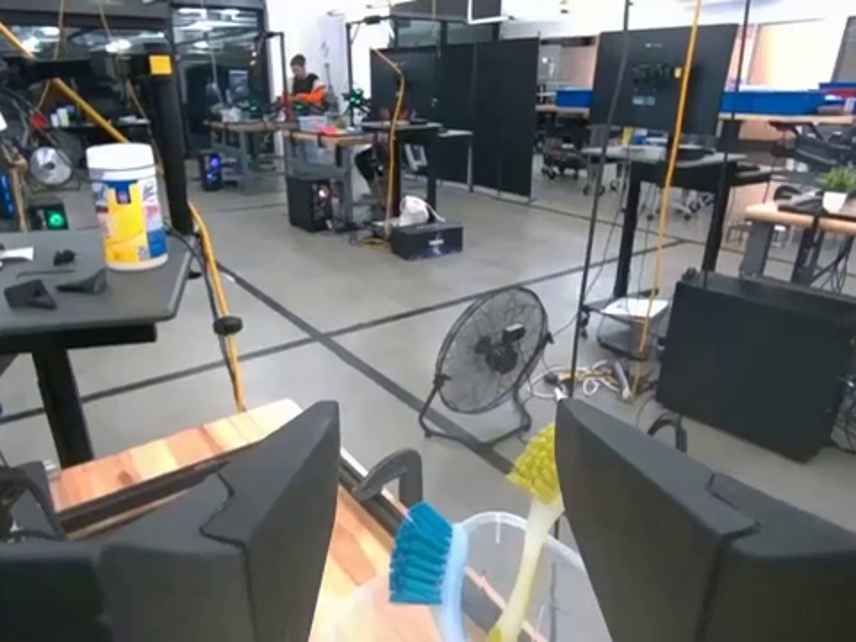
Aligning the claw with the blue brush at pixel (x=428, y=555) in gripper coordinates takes 1.0 centimeters to the right and 22.3 centimeters down.
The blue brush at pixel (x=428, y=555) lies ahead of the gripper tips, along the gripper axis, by 21.0 centimeters.
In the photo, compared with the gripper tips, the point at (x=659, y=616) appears lower.
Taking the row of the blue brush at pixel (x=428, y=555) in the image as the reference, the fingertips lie above it.
